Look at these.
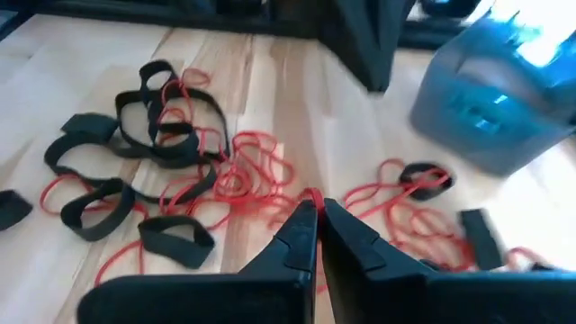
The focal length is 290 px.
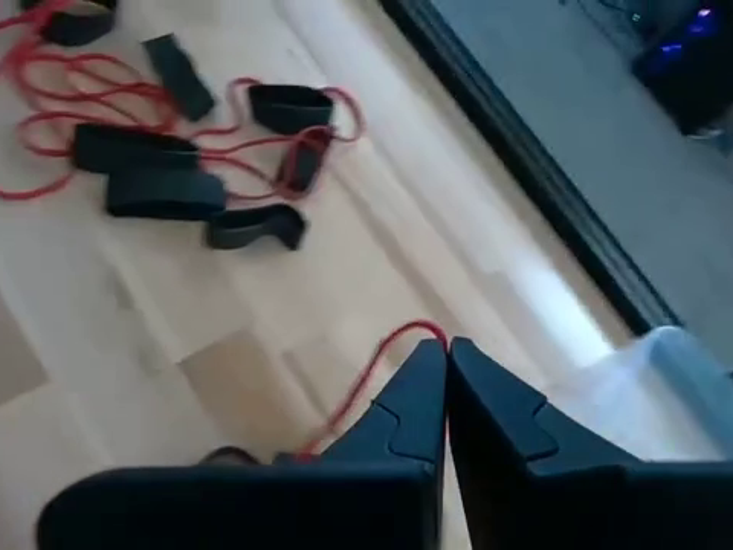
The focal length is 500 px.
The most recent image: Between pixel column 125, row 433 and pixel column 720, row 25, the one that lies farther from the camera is pixel column 720, row 25.
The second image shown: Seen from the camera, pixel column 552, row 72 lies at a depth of 2.110 m.
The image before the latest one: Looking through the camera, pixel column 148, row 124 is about 0.298 m away.
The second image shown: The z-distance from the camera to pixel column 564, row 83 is 2.111 m.
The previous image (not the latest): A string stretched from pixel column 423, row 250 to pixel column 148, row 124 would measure 0.285 m.
